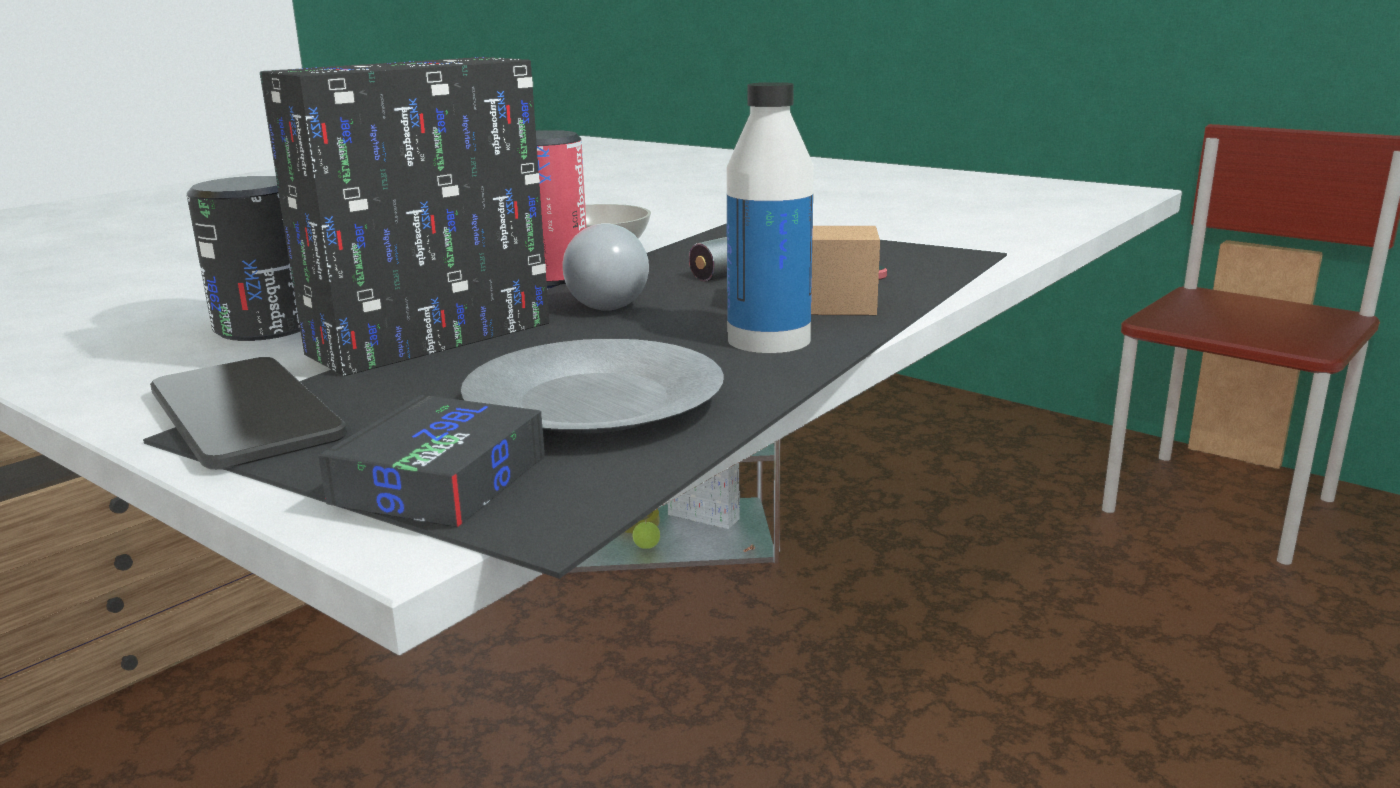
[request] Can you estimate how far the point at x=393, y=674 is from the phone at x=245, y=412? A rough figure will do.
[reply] around 1.46 m
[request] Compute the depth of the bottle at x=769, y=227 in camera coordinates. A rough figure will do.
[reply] around 0.70 m
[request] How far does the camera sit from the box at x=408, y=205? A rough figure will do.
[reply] around 0.70 m
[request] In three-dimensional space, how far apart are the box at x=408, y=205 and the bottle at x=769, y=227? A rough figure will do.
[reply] around 0.24 m
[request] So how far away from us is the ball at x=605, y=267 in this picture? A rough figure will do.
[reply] around 0.79 m
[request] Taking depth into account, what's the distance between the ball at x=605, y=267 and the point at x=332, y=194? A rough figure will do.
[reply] around 0.21 m
